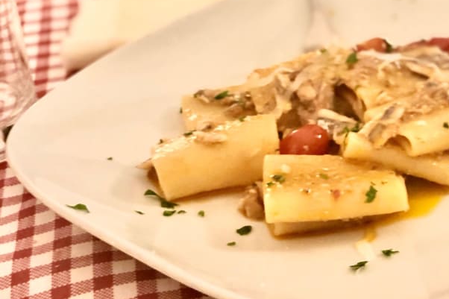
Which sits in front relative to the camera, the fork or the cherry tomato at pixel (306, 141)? The cherry tomato
